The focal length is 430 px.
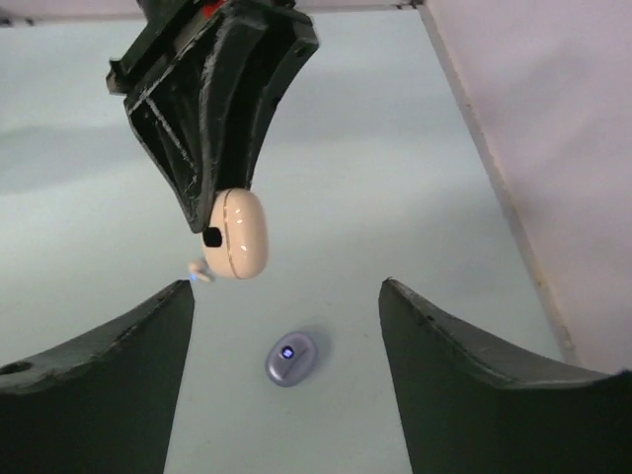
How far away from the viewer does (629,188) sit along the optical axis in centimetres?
47.8

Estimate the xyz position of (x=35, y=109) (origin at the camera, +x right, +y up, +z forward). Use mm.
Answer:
(-374, 170, 538)

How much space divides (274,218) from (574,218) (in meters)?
0.375

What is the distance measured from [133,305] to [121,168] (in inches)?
7.16

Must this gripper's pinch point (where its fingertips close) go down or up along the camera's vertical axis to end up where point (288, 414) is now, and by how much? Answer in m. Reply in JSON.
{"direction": "down", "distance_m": 0.177}

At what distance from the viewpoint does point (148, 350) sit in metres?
0.096

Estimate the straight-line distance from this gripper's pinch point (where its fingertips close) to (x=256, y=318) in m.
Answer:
0.360

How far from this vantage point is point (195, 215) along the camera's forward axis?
0.245 meters

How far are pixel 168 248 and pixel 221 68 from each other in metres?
0.345

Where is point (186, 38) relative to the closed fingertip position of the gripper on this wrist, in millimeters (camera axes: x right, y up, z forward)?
(-54, 117, 59)

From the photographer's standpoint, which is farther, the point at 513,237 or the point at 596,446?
the point at 513,237

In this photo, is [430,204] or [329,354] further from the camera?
[430,204]

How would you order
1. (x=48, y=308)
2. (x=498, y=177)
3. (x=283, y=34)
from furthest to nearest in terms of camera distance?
(x=498, y=177) > (x=48, y=308) > (x=283, y=34)

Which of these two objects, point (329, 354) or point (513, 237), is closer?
point (329, 354)

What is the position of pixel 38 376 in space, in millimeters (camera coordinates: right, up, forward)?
(-42, -21, 61)

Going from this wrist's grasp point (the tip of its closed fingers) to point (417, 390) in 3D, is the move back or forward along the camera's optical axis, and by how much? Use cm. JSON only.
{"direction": "back", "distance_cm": 4.1}

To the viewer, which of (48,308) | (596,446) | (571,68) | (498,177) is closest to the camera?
(596,446)

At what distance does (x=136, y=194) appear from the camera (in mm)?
522

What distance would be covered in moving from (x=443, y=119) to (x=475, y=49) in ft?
0.388

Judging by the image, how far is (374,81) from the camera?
67.1 centimetres

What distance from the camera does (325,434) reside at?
464mm

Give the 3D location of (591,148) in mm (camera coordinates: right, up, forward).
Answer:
(319, 103, 513)

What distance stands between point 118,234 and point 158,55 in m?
0.333

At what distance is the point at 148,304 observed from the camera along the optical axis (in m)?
0.109

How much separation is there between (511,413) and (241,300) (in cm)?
45.4

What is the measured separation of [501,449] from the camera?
0.067m

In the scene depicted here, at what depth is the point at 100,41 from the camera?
1.962 ft
